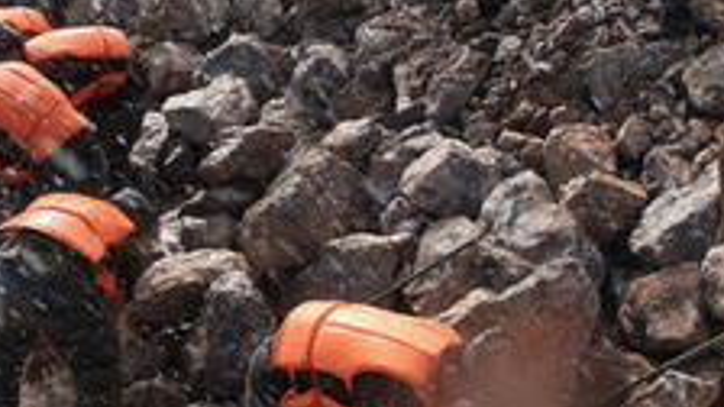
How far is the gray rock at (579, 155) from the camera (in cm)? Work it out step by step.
Edges: (541, 155), (616, 155)
Actual span ≈ 31.2 cm
Span in the image = 616 − 541 = 75 px
Focal length ≈ 1230 px
Depth = focal length × actual span ÷ span in the image = 1230 × 31.2 ÷ 75 = 511.7 cm
